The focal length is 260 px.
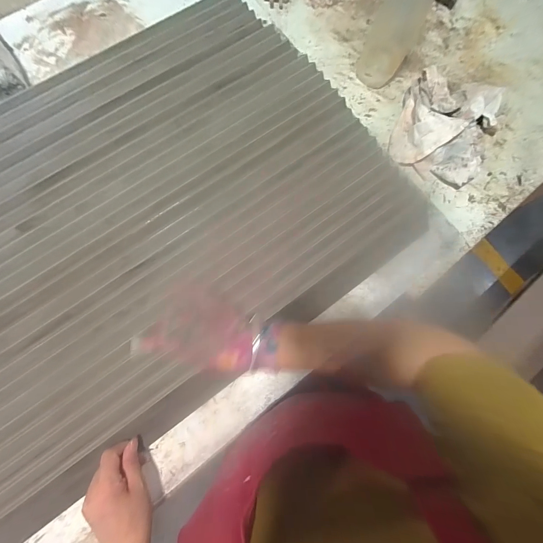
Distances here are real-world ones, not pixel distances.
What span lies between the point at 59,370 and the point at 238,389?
0.802ft

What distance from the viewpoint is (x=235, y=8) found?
45.8 cm

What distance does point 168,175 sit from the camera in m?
0.398

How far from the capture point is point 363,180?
41.2cm

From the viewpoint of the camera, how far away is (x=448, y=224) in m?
0.464

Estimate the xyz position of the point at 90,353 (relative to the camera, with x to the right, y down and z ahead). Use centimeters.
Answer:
(-24.7, 11.1, 35.5)

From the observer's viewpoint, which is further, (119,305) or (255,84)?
(255,84)

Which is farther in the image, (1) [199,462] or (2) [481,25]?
(2) [481,25]

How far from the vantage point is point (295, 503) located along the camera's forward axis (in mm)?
190

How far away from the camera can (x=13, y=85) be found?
1.285 ft

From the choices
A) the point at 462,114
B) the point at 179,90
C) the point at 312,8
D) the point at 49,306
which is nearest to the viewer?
the point at 49,306

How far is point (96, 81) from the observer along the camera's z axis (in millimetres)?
412

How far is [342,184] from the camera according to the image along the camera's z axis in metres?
0.408

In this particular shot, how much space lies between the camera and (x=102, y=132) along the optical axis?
0.398 meters

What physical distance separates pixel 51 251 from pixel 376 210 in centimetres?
48.5

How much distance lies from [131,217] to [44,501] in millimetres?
389

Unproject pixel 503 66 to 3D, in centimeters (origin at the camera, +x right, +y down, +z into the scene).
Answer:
(49.3, -43.5, 55.4)

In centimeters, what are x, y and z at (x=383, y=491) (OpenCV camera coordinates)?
(7.5, 14.7, 17.4)

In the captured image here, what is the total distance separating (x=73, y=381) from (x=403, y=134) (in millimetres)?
678

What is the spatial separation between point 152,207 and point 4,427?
347 mm

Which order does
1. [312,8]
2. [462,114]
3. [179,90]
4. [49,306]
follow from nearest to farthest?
1. [49,306]
2. [179,90]
3. [462,114]
4. [312,8]

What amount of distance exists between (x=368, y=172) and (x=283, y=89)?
19.4 cm

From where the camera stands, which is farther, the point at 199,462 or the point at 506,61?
the point at 506,61
